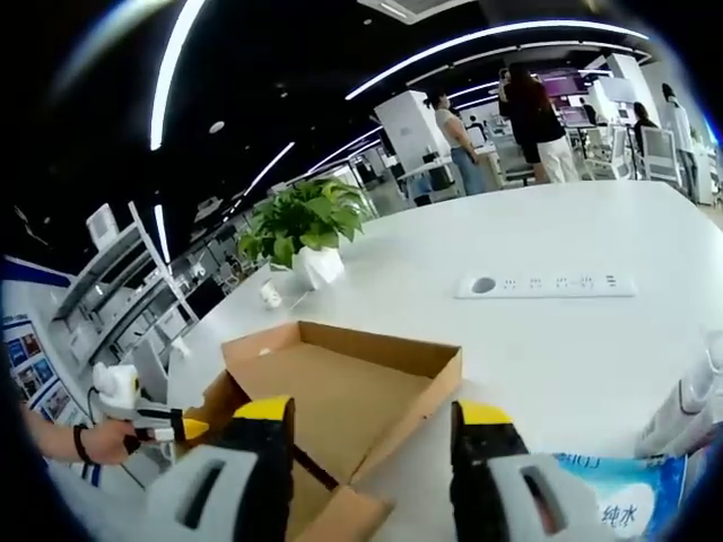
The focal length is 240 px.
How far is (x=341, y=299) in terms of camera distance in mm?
541

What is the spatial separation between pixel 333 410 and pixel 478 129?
567.1 cm

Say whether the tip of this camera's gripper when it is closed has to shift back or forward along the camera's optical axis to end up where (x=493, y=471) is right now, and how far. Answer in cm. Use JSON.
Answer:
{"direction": "back", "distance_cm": 8.1}

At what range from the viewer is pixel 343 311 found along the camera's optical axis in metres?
0.490

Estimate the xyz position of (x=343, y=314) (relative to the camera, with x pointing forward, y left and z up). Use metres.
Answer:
(0.479, 0.057, -0.048)

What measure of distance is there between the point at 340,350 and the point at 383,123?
570.0 cm

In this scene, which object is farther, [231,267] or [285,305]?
[231,267]

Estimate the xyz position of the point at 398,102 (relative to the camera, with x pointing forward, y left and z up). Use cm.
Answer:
(402.4, -57.5, 418.3)

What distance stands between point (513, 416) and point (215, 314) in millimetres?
1438

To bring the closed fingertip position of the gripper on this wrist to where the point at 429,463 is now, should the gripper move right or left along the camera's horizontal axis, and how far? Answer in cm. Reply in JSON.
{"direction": "right", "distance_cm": 4.1}

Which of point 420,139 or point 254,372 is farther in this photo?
point 420,139

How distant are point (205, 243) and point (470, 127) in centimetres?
682.0

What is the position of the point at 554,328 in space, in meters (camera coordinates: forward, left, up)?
(0.219, -0.215, -0.044)

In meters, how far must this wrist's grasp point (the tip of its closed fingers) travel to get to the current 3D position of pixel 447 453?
0.118

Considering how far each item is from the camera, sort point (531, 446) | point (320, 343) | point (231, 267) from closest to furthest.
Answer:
point (531, 446) < point (320, 343) < point (231, 267)

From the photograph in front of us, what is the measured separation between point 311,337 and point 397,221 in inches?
26.67

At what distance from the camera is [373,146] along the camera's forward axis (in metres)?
5.388

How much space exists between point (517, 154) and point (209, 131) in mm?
3873

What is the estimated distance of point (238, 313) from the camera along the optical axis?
88.8 centimetres

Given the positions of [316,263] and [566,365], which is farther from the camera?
[316,263]

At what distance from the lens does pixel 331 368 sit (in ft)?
0.976

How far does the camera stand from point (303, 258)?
0.607 metres

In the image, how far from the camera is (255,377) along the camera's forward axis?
0.913 feet

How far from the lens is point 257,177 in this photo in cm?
482.4

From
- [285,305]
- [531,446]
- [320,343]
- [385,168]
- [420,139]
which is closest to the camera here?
[531,446]

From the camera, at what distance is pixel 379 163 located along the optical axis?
543.0 cm

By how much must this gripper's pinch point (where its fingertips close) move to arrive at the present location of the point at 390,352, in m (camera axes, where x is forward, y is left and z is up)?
(0.143, -0.010, -0.017)
